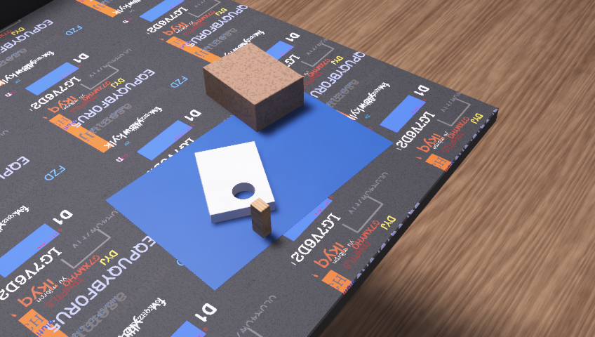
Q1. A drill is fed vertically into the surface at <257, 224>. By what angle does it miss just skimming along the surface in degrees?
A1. 0°.

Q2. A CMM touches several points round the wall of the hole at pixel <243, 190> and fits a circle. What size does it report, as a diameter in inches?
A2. 1.2 inches.

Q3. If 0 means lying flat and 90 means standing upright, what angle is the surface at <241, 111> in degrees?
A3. 90°.

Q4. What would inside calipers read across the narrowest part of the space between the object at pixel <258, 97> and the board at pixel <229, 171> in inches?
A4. 1.4 inches.

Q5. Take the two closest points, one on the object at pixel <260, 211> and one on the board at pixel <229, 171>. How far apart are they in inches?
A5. 0.8 inches.

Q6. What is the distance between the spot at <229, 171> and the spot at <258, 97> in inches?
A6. 4.9 inches.

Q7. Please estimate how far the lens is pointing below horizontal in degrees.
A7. 45°.

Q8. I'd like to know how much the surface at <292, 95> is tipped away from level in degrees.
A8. 90°.

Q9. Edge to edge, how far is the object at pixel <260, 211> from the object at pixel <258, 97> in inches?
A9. 7.1 inches.

